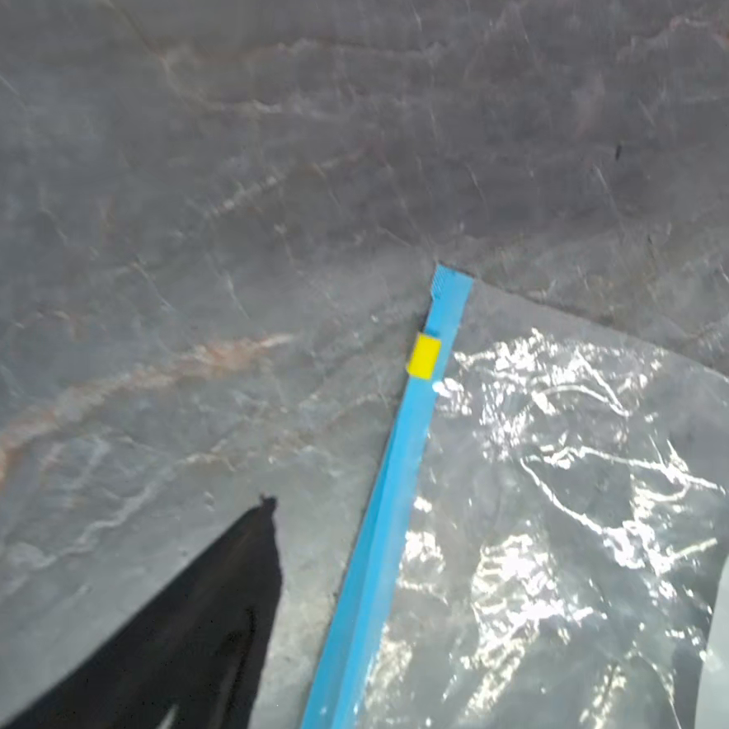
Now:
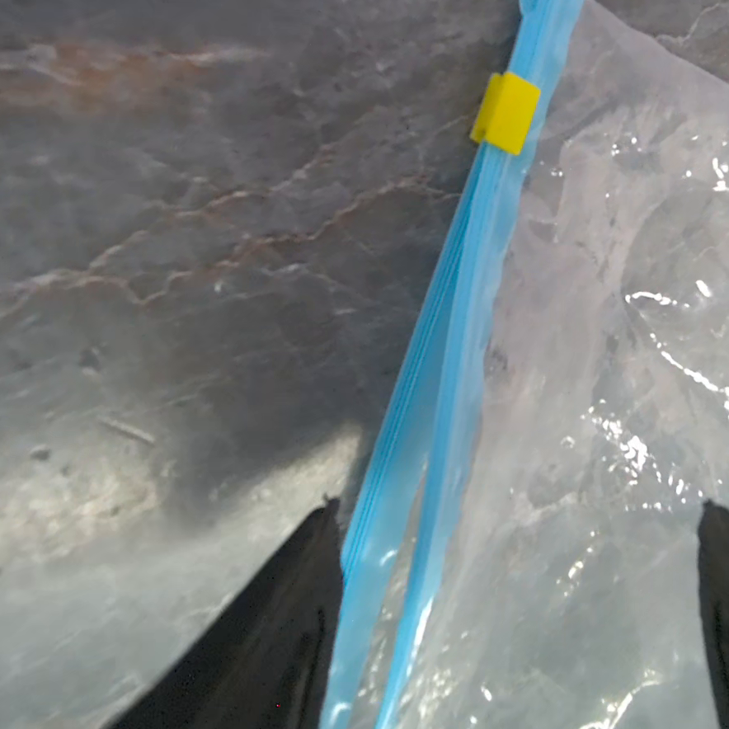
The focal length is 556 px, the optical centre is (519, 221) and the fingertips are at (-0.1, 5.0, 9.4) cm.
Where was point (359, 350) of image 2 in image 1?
[346, 497]
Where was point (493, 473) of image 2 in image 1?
[423, 589]
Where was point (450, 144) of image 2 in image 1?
[397, 372]
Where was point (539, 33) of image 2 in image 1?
[444, 306]
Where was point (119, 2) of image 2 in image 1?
[232, 323]
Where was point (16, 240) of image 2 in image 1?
[182, 439]
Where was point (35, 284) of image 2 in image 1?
[188, 460]
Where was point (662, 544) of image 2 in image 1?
[576, 656]
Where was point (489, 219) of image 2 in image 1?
[417, 417]
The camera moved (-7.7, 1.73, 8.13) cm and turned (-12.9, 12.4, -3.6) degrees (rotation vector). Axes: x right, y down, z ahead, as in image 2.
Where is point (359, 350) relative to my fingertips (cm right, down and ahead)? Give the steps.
In image 1: (346, 497)
Lens distortion: small
With the camera's turn undone = (346, 497) rotated by (12.9, -12.4, 3.6) degrees = (209, 358)
Shift in x = 209 - 359 = -150 px
Pixels from centre = 209 - 519 = -310 px
Depth = (focal length * move right - pixels from centre * move ahead) / shift = (556 * (-7.7) - (-310) * 8.13) / (-150) = (-4281.2 - (-2520.3)) / (-150) = -1760.9 / (-150) = 11.7 cm
Right of the camera: about -3.4 cm
Down from the camera: about 2.5 cm
From the fingertips = (right, down, depth) - fingertips = (-3.4, 2.5, 11.7) - (-0.1, 5.0, 9.4) = (-3.3, -2.5, 2.3) cm
Between the fingers? no
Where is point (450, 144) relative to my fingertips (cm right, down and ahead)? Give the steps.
In image 1: (397, 372)
Lens distortion: small
With the camera's turn undone = (397, 372) rotated by (12.9, -12.4, 3.6) degrees = (263, 237)
Shift in x = 263 - 450 = -187 px
Pixels from centre = 263 - 519 = -256 px
Depth = (focal length * move right - pixels from centre * move ahead) / shift = (556 * (-7.7) - (-256) * 8.13) / (-187) = (-4281.2 - (-2081.28)) / (-187) = -2199.92 / (-187) = 11.8 cm
Right of the camera = (x - centre x) * depth / focal length = (450 - 519) * 11.8 / 556 = -1.5 cm
Down from the camera = (y - centre y) * depth / focal length = (144 - 221) * 11.8 / 556 = -1.6 cm
From the fingertips = (right, down, depth) - fingertips = (-1.5, -1.6, 11.8) - (-0.1, 5.0, 9.4) = (-1.4, -6.6, 2.4) cm
Between the fingers? no
